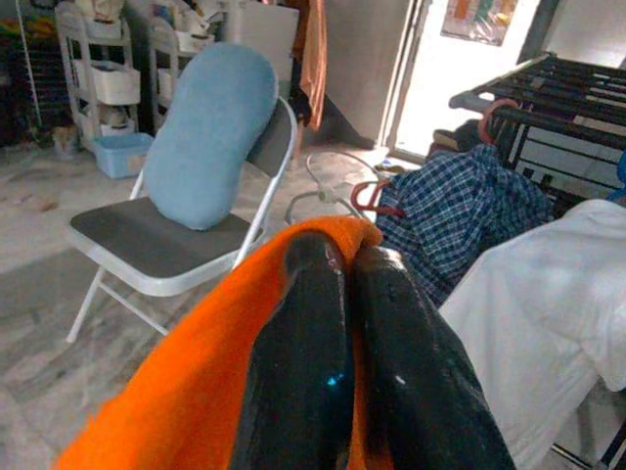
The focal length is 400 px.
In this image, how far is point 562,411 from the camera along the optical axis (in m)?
0.736

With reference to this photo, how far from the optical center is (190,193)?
970 millimetres

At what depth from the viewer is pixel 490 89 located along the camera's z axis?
697 mm

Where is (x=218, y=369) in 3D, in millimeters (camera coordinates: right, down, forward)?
(-23, 32, 92)

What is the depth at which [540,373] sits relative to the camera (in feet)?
2.243

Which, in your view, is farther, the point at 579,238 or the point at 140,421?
the point at 579,238

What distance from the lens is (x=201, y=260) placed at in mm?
886

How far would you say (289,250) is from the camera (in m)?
0.088

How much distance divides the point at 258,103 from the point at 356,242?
2.991 feet

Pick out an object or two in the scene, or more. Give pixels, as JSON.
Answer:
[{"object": "drying rack", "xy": [548, 88]}]

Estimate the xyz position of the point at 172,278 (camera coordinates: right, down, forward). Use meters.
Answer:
(-0.301, 0.094, 0.823)

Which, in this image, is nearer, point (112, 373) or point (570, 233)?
point (570, 233)

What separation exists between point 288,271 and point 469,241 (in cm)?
61.1

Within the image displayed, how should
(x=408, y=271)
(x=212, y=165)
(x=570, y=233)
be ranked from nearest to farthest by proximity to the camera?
(x=408, y=271) → (x=570, y=233) → (x=212, y=165)

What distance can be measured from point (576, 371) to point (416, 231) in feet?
1.217

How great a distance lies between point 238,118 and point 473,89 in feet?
1.727

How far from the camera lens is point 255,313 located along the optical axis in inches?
3.78

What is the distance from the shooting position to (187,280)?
0.841 metres
